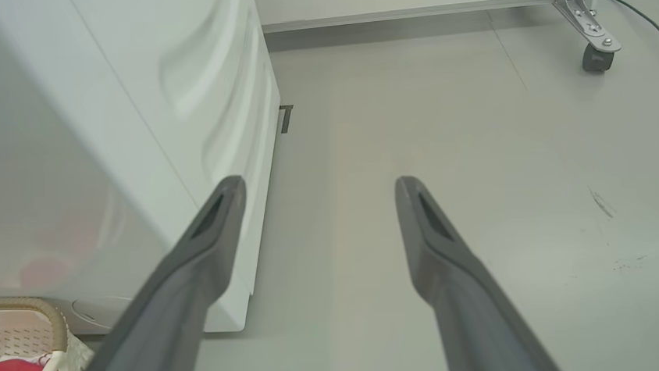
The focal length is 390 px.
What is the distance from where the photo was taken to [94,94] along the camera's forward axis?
0.727 ft

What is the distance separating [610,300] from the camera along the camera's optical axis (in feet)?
1.548

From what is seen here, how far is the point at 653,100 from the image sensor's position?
690 millimetres

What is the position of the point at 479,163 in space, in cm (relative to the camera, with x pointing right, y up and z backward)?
(24.1, 3.8, -63.8)

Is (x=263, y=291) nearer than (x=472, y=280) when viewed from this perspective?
No

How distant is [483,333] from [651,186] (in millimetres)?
672

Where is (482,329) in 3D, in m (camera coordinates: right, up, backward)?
(0.026, -0.025, -0.069)

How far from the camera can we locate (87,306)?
38.8 centimetres

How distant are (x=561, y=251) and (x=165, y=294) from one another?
56.7 cm

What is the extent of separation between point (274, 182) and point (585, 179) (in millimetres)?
487

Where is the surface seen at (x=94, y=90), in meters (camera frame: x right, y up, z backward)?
(-0.144, 0.058, -0.222)

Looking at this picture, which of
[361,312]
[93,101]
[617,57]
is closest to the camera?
[93,101]

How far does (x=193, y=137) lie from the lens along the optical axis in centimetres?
35.7

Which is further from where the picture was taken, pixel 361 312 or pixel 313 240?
pixel 313 240

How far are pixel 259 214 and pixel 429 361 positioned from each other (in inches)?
11.64

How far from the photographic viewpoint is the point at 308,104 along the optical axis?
79.6 centimetres

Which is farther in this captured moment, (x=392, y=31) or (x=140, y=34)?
(x=392, y=31)

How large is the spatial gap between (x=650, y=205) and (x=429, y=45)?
53.8 centimetres

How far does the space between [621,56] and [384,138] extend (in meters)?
0.519

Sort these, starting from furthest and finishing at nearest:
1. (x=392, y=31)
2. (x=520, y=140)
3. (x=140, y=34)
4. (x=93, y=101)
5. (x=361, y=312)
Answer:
1. (x=392, y=31)
2. (x=520, y=140)
3. (x=361, y=312)
4. (x=140, y=34)
5. (x=93, y=101)

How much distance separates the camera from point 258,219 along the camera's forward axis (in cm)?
55.2

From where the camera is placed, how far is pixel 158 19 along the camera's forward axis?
30.8 centimetres

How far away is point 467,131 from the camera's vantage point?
690 millimetres
